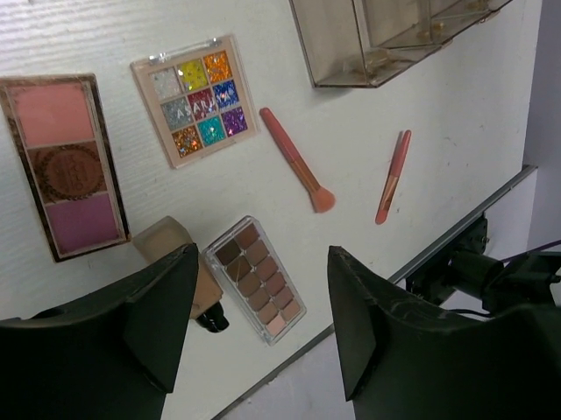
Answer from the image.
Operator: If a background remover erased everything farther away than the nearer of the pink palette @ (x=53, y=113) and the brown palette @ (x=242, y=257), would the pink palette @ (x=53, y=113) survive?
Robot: yes
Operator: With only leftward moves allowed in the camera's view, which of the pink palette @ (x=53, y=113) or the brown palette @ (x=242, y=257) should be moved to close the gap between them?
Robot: the brown palette
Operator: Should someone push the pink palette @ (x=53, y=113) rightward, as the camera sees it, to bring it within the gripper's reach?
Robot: yes
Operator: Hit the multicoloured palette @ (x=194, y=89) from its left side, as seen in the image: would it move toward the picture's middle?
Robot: yes
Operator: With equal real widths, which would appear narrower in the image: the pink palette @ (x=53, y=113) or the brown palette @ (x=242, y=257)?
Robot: the brown palette
